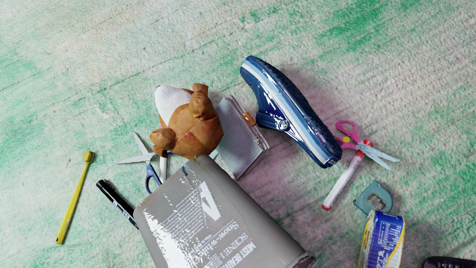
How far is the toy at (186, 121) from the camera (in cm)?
60.2
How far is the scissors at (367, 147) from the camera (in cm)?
59.9
